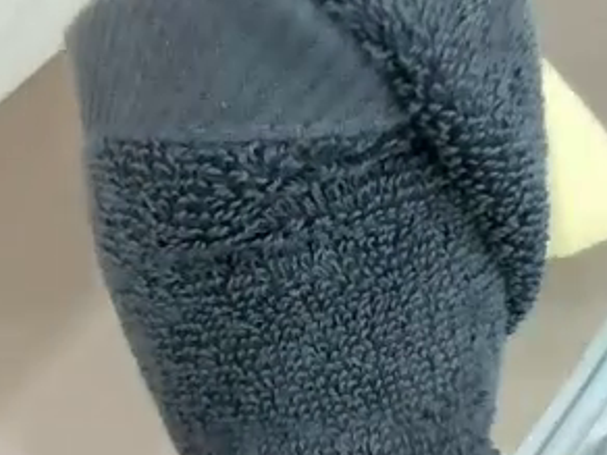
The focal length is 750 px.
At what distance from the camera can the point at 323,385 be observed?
9.0cm

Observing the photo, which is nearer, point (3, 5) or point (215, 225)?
point (215, 225)

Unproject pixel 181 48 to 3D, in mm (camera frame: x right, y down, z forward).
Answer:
(-14, -20, 81)

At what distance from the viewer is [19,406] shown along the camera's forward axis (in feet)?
1.015

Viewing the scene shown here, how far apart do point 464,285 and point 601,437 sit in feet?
1.960

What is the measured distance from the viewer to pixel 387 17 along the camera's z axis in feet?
0.262

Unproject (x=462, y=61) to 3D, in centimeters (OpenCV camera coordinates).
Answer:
(1.8, -1.9, 8.2)

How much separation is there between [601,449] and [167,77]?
630 mm

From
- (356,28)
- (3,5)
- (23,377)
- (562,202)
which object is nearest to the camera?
(356,28)

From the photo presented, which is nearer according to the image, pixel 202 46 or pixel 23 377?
pixel 202 46

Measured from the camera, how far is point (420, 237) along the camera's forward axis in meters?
0.087

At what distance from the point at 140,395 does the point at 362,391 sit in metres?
0.260

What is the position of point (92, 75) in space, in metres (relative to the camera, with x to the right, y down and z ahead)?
(-0.025, -0.018, 0.086)

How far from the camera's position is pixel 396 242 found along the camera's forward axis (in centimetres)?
8.7

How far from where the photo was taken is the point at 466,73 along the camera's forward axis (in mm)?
83

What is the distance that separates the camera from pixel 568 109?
1.200 feet

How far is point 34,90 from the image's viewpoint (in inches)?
13.19

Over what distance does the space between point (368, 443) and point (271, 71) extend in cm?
4.7

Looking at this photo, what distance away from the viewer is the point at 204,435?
9.4 cm

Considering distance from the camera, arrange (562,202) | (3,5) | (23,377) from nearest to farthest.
(3,5) < (23,377) < (562,202)

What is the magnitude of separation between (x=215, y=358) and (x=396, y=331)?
2.2cm
